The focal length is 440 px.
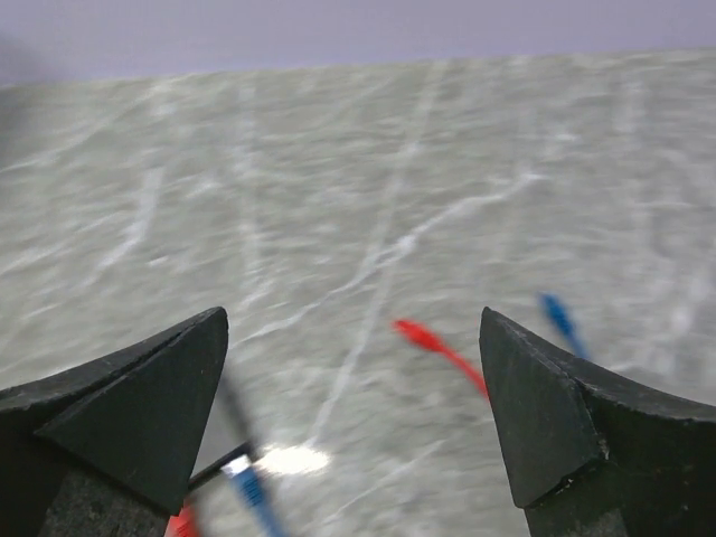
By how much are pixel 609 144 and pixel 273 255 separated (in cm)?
34.5

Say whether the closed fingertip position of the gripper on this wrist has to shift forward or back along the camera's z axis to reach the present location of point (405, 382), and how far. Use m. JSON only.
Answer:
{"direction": "forward", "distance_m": 0.179}

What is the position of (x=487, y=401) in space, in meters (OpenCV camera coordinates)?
(0.087, 0.097, 0.315)

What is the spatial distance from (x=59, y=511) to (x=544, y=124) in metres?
0.49

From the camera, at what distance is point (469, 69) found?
1.688 ft

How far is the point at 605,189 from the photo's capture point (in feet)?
1.33

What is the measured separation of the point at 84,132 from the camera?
524 mm

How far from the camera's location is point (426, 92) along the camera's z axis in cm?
50.0

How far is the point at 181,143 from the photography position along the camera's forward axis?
49.5 centimetres

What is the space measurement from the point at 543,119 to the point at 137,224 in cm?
43.1

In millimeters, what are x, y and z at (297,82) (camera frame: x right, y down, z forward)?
(-84, -224, 534)

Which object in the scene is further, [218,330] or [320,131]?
[320,131]

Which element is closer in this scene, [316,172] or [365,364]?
[365,364]

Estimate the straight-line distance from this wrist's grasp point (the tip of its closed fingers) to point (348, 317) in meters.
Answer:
0.21

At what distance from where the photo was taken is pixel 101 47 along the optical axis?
0.55 m

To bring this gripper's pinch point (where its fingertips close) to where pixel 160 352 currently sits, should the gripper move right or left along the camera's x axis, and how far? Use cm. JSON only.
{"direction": "left", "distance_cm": 4.3}

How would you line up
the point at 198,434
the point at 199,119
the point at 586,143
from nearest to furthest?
1. the point at 198,434
2. the point at 586,143
3. the point at 199,119

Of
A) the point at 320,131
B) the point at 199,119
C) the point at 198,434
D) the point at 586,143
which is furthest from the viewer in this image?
the point at 199,119

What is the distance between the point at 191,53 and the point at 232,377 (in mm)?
424

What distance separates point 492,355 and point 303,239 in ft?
0.97

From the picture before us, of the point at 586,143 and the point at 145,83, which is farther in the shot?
the point at 145,83

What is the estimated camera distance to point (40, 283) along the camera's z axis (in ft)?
1.35

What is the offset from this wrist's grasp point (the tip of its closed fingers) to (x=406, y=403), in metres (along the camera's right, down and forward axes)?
(0.035, 0.081, 0.171)

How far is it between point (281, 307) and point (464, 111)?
29.0 centimetres

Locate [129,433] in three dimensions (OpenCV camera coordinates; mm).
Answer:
(-49, 34, 90)

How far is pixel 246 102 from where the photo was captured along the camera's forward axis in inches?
20.55

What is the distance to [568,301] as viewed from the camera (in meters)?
0.35
